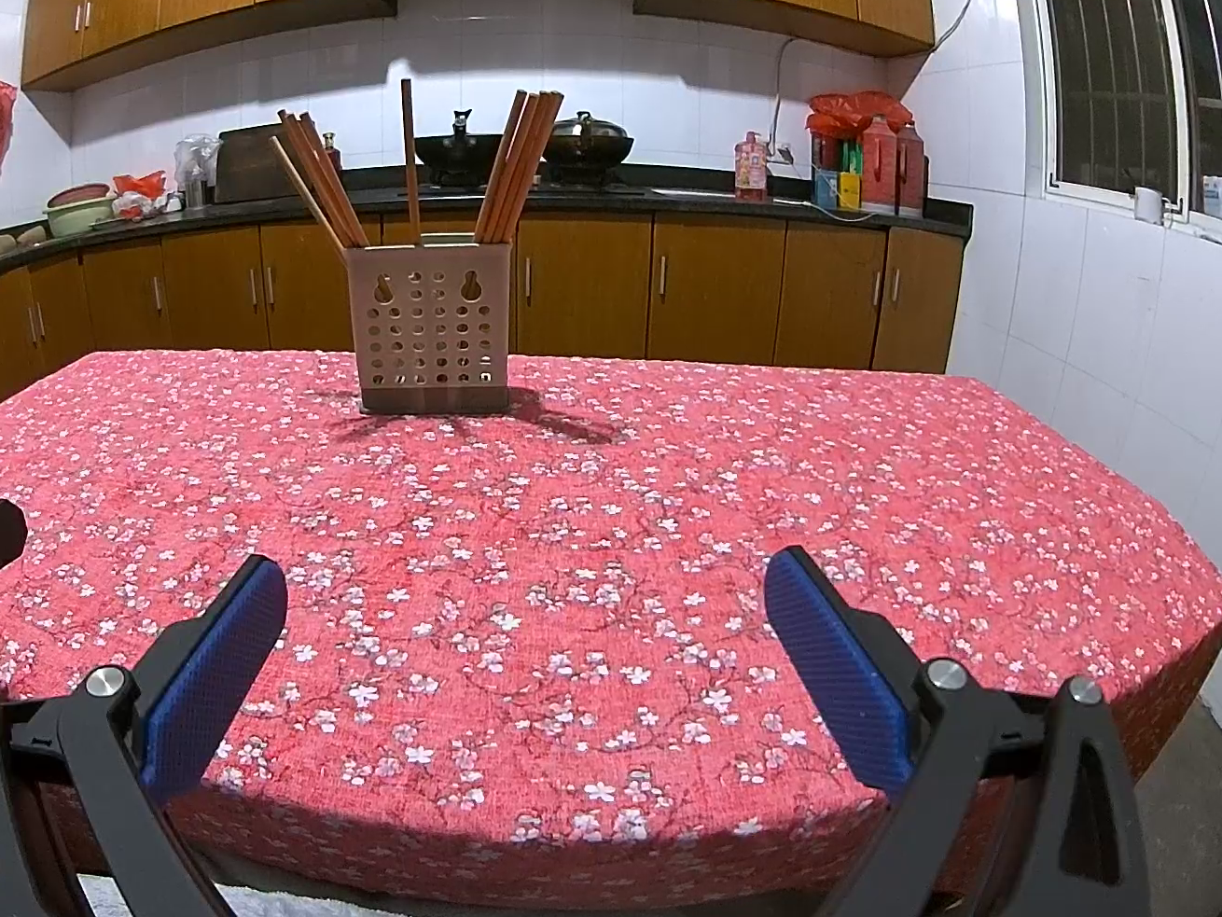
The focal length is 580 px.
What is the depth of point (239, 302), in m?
1.572
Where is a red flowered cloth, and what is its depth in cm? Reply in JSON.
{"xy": [530, 683], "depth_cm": 22.0}
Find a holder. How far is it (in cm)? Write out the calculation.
Pixel: (432, 304)
Edges: (352, 324), (507, 324)
Apparent size = 507 - 352 = 155 px
Actual size: about 12.6 cm
Distance = focal length * actual size / apparent size = 580 * 12.6 / 155 = 47.1 cm
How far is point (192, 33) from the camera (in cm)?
153.2
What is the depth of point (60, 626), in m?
0.207
